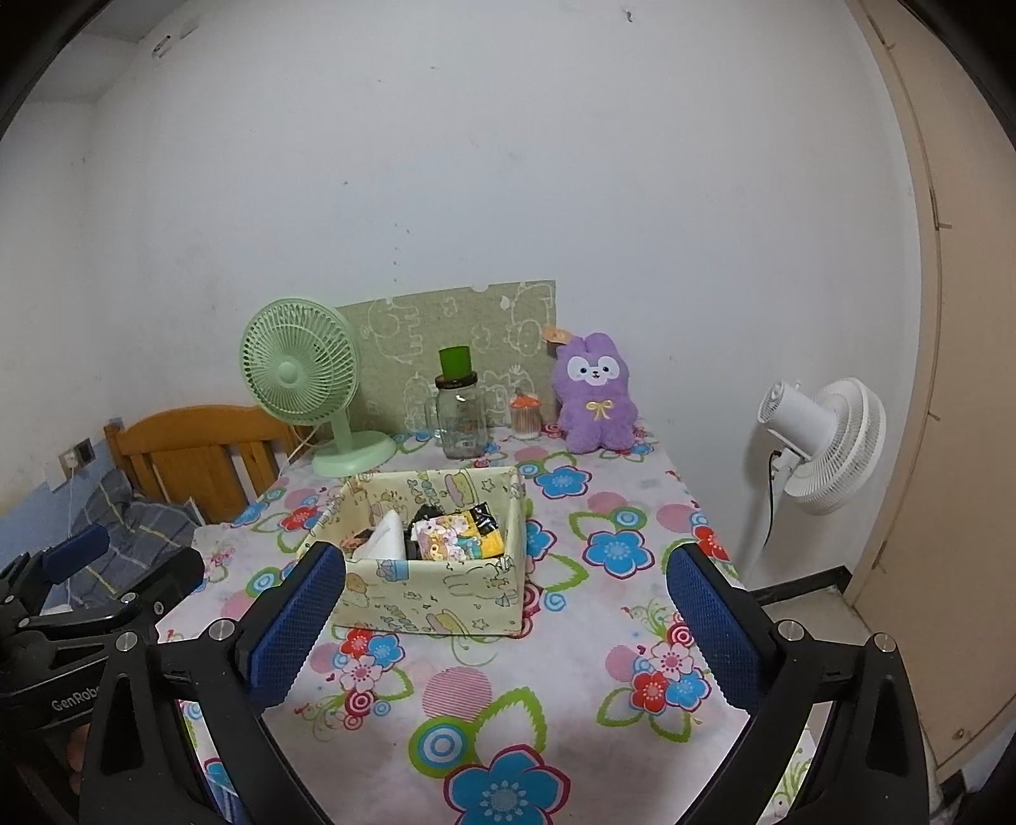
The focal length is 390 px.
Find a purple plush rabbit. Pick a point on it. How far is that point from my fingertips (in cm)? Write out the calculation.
Where the fingertips would meet: pixel (508, 542), depth ≈ 12.9 cm
Purple plush rabbit: pixel (595, 397), depth ≈ 63.9 cm
Ahead = object depth - fingertip depth = 63.9 - 12.9 = 51.0 cm
Right of the fingertips ≈ 15.0 cm
Down from the fingertips ≈ -9.9 cm
Straight-line distance = √(ahead² + right² + down²) = √(51.0² + 15.0² + (-9.9)²) = 54.1 cm
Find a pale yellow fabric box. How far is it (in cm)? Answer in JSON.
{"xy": [445, 607], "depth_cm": 30.7}
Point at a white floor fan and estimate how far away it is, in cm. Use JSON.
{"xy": [820, 438], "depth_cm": 56.6}
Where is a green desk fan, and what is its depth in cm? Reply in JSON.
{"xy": [305, 381], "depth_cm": 54.6}
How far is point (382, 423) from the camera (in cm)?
81.8
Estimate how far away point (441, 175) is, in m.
0.61
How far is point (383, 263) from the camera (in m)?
0.69
